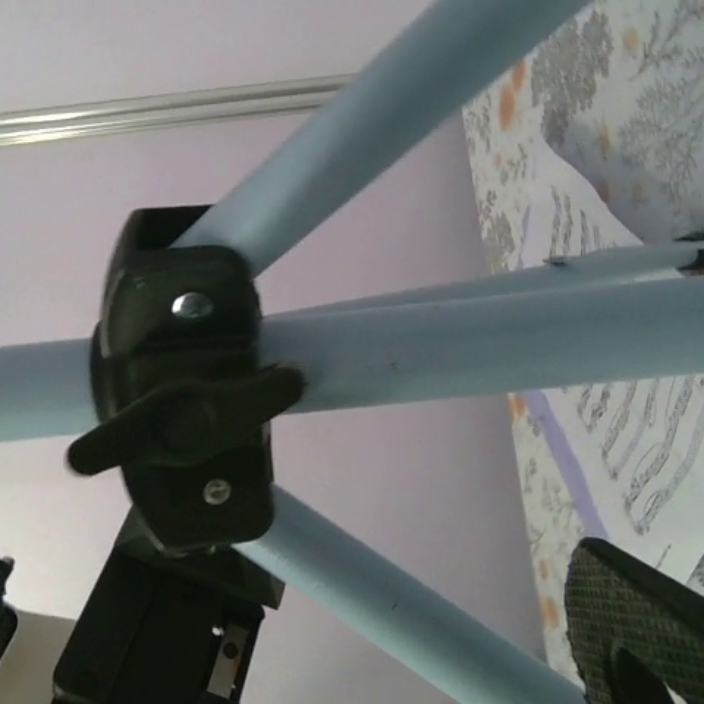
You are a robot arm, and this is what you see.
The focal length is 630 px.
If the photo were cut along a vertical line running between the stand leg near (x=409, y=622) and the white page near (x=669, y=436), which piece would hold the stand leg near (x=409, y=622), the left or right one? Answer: left
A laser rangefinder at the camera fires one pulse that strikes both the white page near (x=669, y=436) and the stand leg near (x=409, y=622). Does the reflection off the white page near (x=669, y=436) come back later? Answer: yes
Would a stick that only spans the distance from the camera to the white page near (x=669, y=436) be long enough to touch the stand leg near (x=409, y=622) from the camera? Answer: yes
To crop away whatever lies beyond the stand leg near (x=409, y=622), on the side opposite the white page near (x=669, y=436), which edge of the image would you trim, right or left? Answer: left
